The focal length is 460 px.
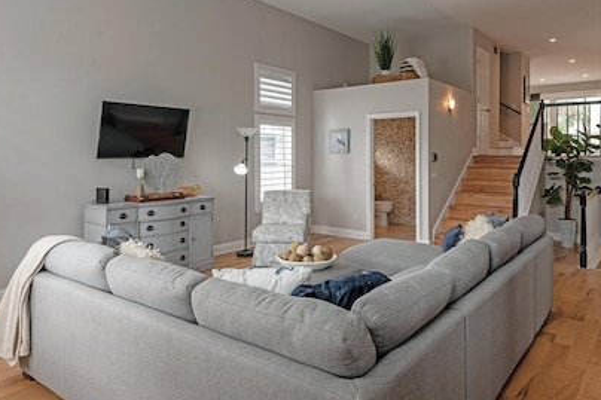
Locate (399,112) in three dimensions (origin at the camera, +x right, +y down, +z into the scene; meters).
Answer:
(1.53, -1.36, 7.02)

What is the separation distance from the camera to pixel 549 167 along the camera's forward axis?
7.25m

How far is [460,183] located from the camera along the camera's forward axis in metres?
7.84

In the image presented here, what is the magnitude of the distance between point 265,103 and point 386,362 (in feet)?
18.6

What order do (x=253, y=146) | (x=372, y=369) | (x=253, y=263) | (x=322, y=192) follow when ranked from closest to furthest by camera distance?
(x=372, y=369)
(x=253, y=263)
(x=253, y=146)
(x=322, y=192)

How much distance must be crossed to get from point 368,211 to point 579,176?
3264 millimetres

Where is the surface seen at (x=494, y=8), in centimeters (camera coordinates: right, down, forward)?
(293, -289, 667)

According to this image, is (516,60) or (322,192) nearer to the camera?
(322,192)

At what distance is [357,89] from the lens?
7348 millimetres

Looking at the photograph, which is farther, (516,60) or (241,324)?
(516,60)

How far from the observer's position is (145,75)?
523 cm

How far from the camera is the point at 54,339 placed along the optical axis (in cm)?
258

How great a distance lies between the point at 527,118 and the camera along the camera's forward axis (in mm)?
10285

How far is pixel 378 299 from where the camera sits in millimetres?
1731

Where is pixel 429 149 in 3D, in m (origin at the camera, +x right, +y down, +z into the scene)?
(1.92, -0.76, 6.81)

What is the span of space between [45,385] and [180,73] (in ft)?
12.7

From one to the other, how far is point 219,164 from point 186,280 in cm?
432

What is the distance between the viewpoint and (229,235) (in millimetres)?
6492

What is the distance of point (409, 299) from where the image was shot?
1.81 meters

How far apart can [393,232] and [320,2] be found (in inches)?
155

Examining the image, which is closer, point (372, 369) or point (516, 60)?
point (372, 369)

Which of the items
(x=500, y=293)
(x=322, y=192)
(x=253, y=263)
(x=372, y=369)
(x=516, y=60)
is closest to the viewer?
(x=372, y=369)

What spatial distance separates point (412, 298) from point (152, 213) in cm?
367
